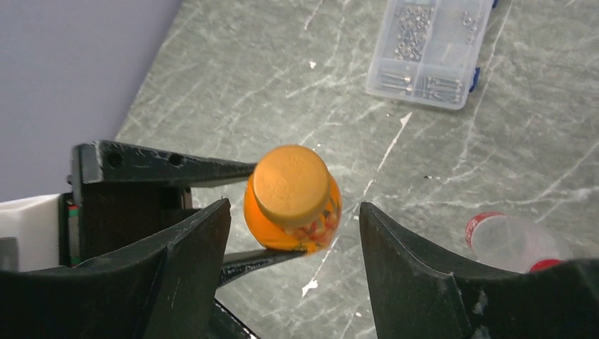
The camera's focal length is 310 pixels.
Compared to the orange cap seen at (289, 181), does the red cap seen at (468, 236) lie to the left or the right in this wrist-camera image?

right

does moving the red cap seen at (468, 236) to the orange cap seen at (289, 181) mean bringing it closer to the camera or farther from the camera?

closer

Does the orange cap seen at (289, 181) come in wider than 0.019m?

yep

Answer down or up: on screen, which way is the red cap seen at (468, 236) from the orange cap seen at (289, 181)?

down

